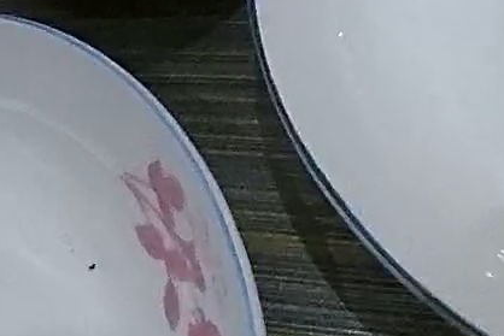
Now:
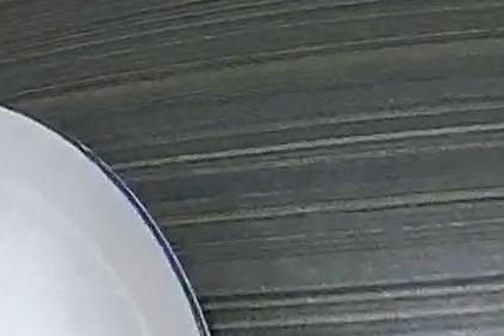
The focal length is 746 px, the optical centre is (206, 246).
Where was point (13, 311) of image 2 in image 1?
out of view
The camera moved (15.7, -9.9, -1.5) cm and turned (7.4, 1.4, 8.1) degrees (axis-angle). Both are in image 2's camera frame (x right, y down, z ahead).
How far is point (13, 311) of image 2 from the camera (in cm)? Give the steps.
Same point in image 1: out of view, so can't triangulate
Depth by eye: about 15.0 cm
